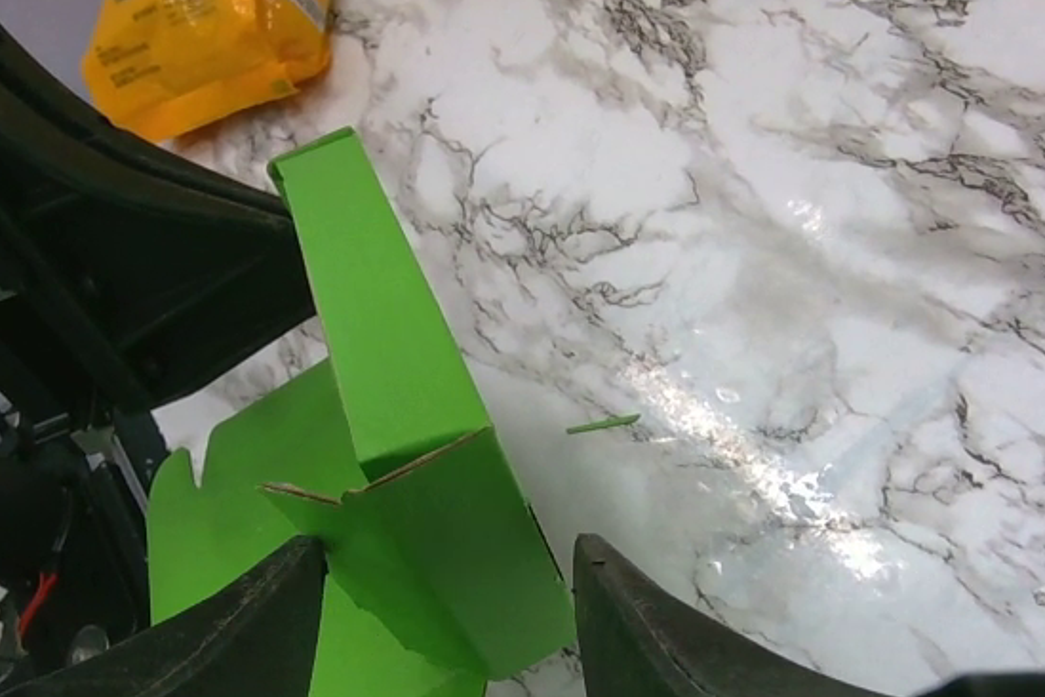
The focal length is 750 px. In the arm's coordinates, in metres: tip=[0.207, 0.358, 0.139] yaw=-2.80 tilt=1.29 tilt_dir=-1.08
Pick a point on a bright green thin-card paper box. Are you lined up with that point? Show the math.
Bright green thin-card paper box: at (370, 456)
Spot straight below the gripper: (444, 554)
Offset right in the image ≈ 0.006 m, ignoring height (the point only appears left of the landing spot because of the viewpoint)
Offset up in the image ≈ 0.007 m
Image right, in the arm's axes = (cos(yaw), sin(yaw)) = (cos(-2.80), sin(-2.80)) = (-0.942, -0.335)
Image up, in the arm's axes = (-sin(yaw), cos(yaw)) = (0.335, -0.942)
Move = offset right × image right + offset up × image up = 0.006 × (-0.942, -0.335) + 0.007 × (0.335, -0.942) = (-0.003, -0.009) m
Goal = tip + move = (0.207, 0.358) + (-0.003, -0.009) = (0.204, 0.349) m
Length of the move = √((-0.003)² + (-0.009)²) = 0.009 m
Lined up (within 0.02 m)? 0.009 < 0.02, so yes
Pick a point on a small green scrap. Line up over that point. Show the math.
Small green scrap: at (632, 418)
Spot straight below the gripper: (444, 554)
Offset right in the image ≈ 0.011 m
Offset up in the image ≈ 0.077 m
Image right, in the arm's axes = (cos(yaw), sin(yaw)) = (cos(-2.80), sin(-2.80)) = (-0.942, -0.335)
Image up, in the arm's axes = (-sin(yaw), cos(yaw)) = (0.335, -0.942)
Move = offset right × image right + offset up × image up = 0.011 × (-0.942, -0.335) + 0.077 × (0.335, -0.942) = (0.015, -0.076) m
Goal = tip + move = (0.207, 0.358) + (0.015, -0.076) = (0.222, 0.282) m
Length of the move = √(0.015² + (-0.076)²) = 0.077 m
Lined up before the move (within 0.02 m)? 0.077 ≥ 0.02, so no
